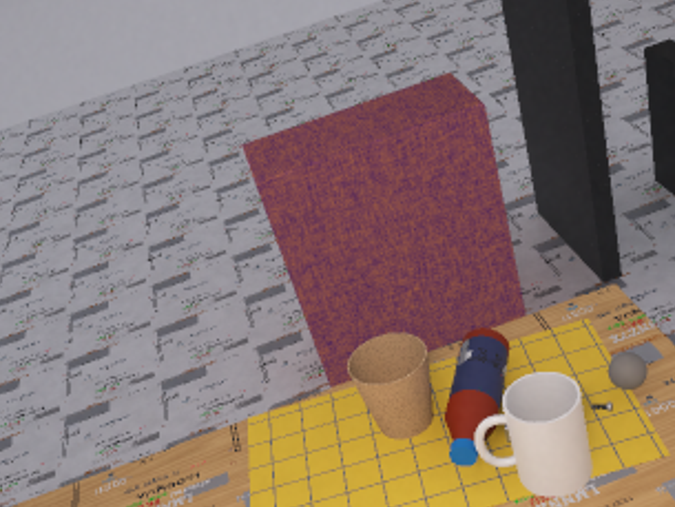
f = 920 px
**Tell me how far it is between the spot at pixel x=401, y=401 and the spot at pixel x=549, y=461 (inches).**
approx. 7.5 inches

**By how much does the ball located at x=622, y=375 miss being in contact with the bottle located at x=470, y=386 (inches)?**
approx. 4.6 inches

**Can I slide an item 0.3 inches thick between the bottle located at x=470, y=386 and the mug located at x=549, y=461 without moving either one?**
yes

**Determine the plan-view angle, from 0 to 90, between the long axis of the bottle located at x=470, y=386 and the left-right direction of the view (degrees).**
approx. 75 deg

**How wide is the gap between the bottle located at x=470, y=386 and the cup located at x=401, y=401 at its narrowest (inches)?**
approx. 0.9 inches

